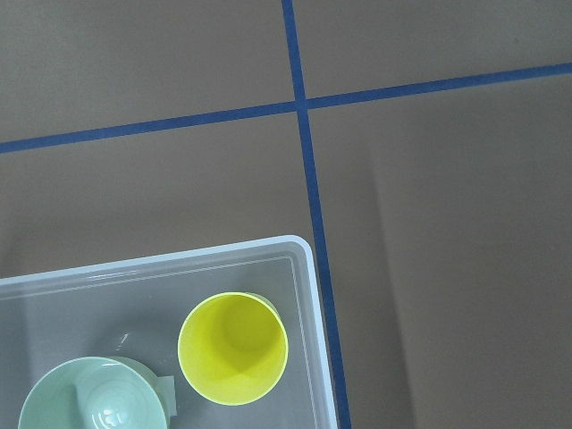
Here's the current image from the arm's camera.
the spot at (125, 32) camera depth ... 39.0 cm
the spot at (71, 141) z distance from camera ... 38.5 cm
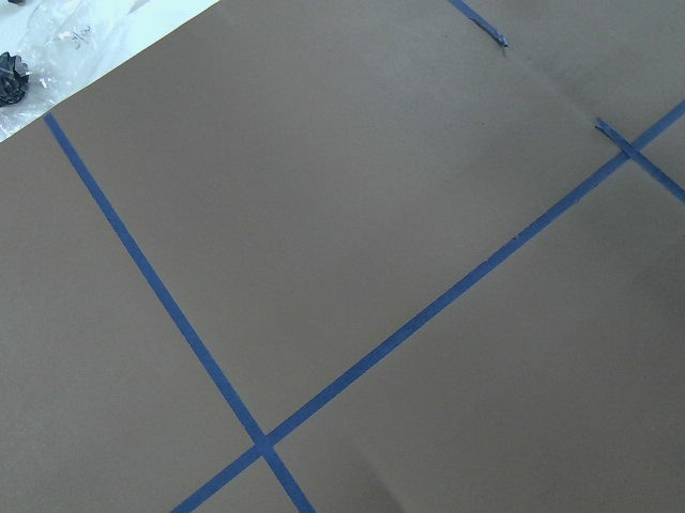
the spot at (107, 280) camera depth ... 43.6 cm
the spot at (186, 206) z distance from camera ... 45.3 cm
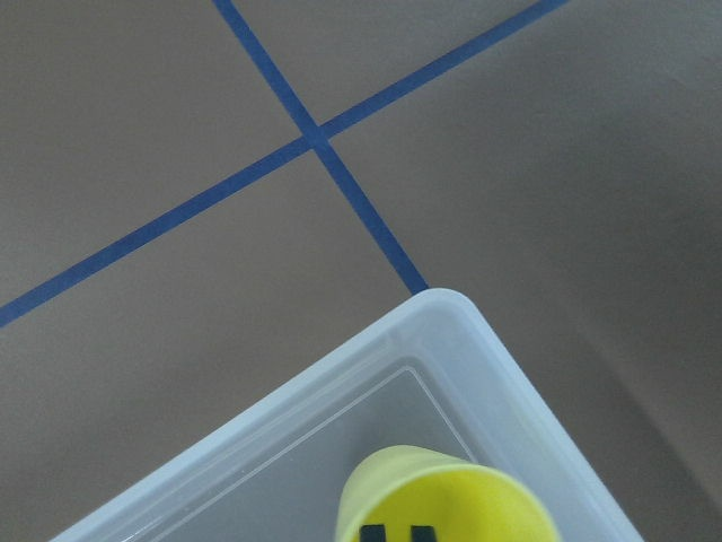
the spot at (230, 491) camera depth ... 25.0 cm
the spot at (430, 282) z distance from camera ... 27.8 cm
